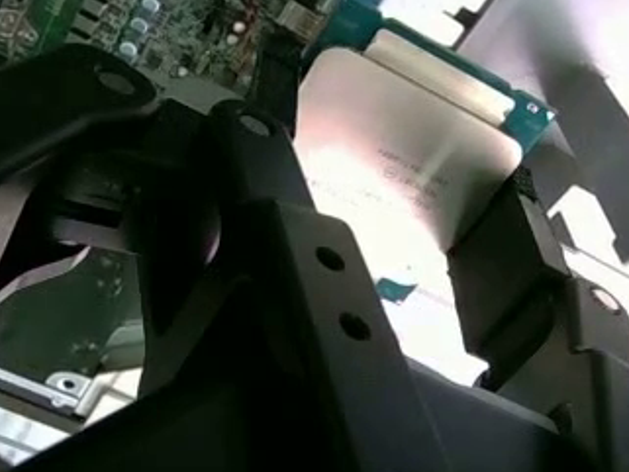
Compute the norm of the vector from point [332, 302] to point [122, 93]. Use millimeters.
46 millimeters
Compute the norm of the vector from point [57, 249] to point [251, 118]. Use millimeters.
34 millimeters
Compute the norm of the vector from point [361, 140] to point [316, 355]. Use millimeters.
73 millimeters
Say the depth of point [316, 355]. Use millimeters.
76 millimeters
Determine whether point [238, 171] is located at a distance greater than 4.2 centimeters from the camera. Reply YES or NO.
YES
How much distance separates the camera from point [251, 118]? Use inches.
4.5 inches
